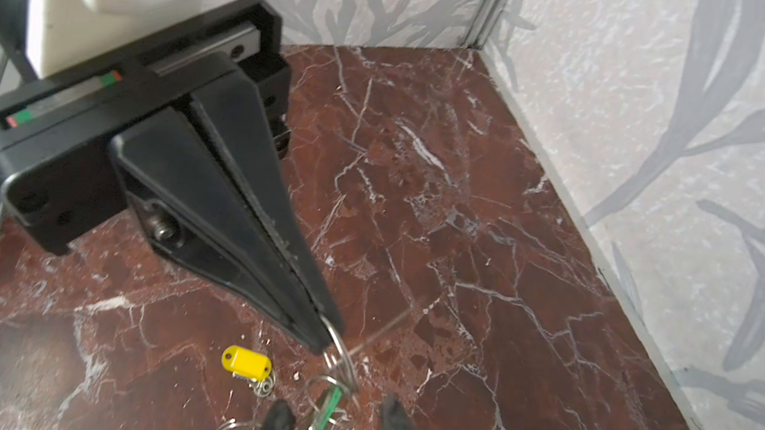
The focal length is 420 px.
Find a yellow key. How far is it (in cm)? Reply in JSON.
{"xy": [245, 362], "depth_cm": 40.5}
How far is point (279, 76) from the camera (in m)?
0.16
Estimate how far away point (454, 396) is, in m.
0.43
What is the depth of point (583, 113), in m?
0.62
